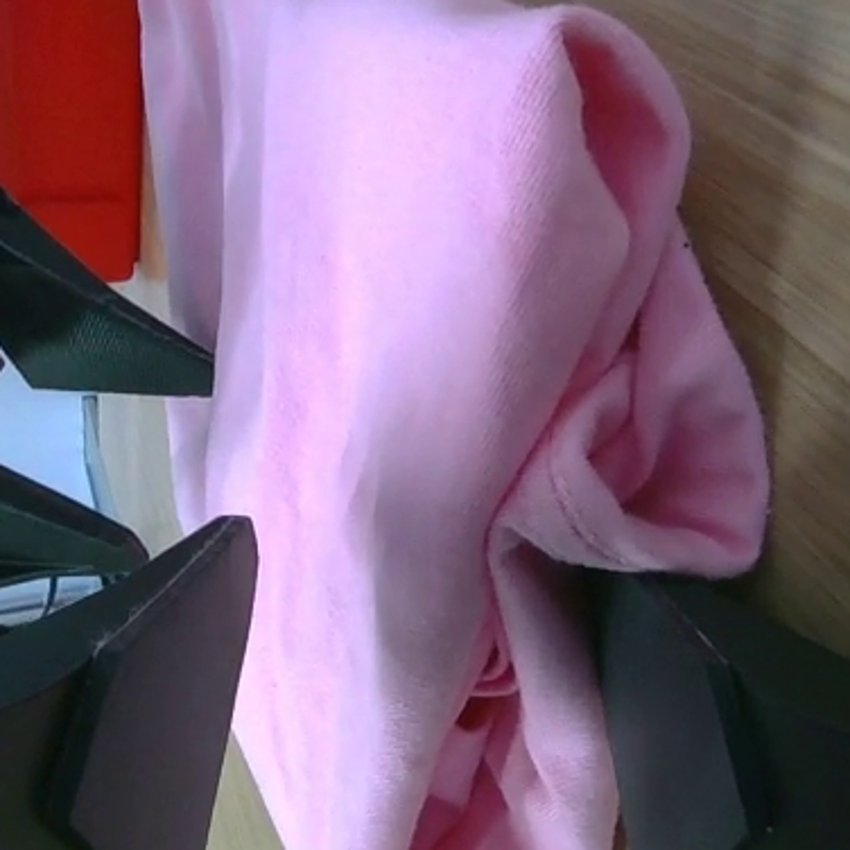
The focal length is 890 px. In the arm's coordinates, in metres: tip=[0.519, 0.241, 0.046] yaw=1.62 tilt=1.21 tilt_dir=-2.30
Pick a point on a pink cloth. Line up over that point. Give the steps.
Pink cloth: at (482, 385)
Going straight down, the gripper lands at: (416, 535)
Error right in the image ~ 0.030 m
Error up in the image ~ 0.029 m
Image right, in the arm's axes = (cos(yaw), sin(yaw)) = (cos(1.62), sin(1.62)) = (-0.049, 0.999)
Image up, in the arm's axes = (-sin(yaw), cos(yaw)) = (-0.999, -0.049)
Move = error right * image right + error up * image up = 0.030 * (-0.049, 0.999) + 0.029 * (-0.999, -0.049) = (-0.030, 0.029) m
Goal = tip + move = (0.519, 0.241) + (-0.030, 0.029) = (0.489, 0.270) m
Distance to move = sqrt((-0.030)**2 + 0.029**2) = 0.042 m
Lined up already (within 0.02 m)? 0.042 >= 0.02, so no
